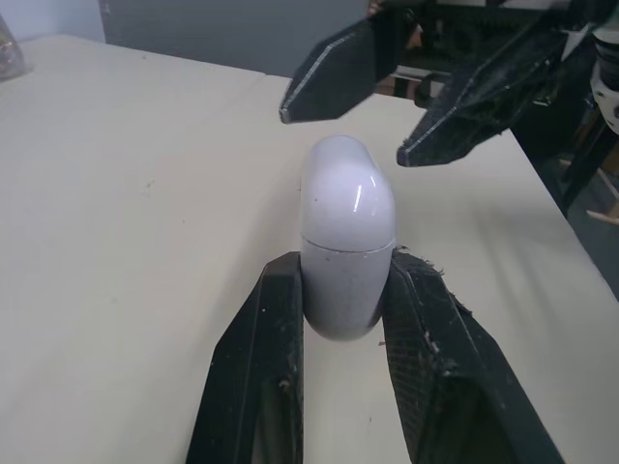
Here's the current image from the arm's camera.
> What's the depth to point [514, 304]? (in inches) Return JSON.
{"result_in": 9.9}
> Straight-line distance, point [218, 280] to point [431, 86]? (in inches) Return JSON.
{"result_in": 6.3}
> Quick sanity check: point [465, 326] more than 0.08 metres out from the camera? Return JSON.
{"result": false}
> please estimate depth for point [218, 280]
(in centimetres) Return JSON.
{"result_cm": 23.6}
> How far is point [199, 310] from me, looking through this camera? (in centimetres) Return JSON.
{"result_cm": 21.5}
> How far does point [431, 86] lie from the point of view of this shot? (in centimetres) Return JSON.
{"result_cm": 15.3}
